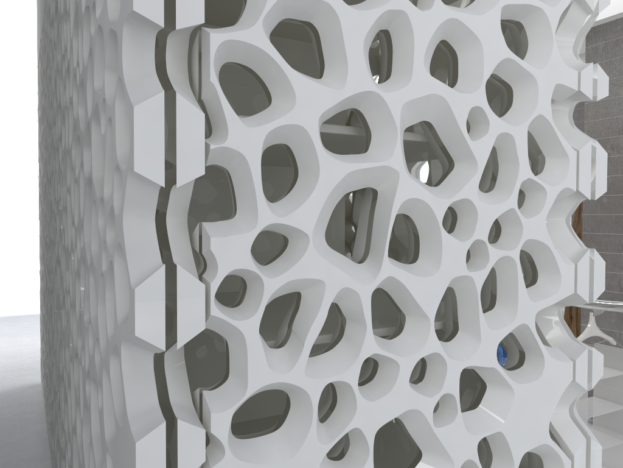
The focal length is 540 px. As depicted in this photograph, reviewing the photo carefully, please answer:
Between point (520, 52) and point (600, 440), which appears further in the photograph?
point (600, 440)

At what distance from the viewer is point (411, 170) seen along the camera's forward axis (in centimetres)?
223

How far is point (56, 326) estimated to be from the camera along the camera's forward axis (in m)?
2.98

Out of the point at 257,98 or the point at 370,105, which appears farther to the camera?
the point at 257,98

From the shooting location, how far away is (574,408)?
1.55 meters

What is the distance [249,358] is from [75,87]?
133cm

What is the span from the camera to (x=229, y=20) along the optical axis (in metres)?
1.85

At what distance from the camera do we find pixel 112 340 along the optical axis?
1115 millimetres

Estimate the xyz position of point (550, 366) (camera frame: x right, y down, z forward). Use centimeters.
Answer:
(62, 34, 139)

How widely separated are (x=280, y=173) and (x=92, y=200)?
0.80 metres

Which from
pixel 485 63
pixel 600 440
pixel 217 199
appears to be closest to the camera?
pixel 485 63

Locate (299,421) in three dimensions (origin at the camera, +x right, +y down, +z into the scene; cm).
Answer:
(-2, 37, 107)

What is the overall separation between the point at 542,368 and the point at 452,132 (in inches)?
25.7

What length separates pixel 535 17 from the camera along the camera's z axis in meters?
1.36

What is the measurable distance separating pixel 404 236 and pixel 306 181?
111cm

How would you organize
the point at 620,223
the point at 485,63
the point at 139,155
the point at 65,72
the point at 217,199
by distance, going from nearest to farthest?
the point at 139,155
the point at 485,63
the point at 217,199
the point at 65,72
the point at 620,223

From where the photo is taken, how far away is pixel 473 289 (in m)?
1.27

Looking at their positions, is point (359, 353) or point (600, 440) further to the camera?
point (600, 440)

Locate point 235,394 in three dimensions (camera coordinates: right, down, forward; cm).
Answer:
(-14, 30, 100)

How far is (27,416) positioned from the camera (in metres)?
4.44

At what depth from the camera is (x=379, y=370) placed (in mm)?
1191

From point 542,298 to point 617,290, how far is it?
2778 millimetres

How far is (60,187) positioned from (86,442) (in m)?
1.26
